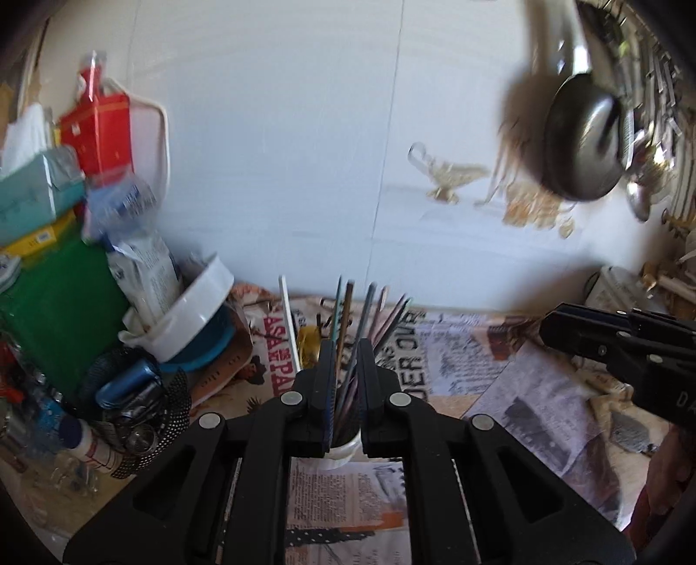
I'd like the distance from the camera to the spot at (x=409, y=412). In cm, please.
7.0
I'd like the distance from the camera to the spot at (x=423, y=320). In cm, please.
45.7
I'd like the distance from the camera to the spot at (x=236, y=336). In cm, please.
39.2
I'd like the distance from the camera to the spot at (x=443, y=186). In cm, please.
35.9
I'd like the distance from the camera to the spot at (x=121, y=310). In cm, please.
30.5
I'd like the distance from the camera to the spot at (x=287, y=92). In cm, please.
28.3
